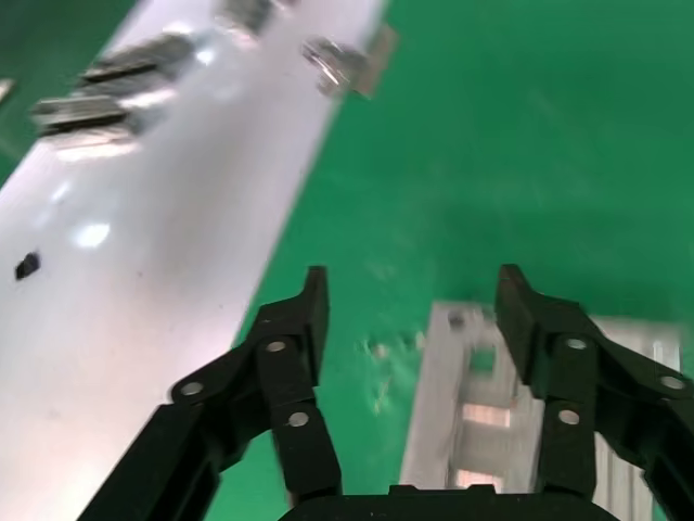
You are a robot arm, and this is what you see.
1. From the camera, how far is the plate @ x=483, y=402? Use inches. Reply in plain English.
Seen from the camera, the plate @ x=483, y=402 lies at a depth of 8.2 inches.
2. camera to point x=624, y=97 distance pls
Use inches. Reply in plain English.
The photo places point x=624, y=97 at a depth of 10.9 inches.
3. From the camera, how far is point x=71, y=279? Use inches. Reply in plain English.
Along the camera's viewing axis, point x=71, y=279 is 18.8 inches out.
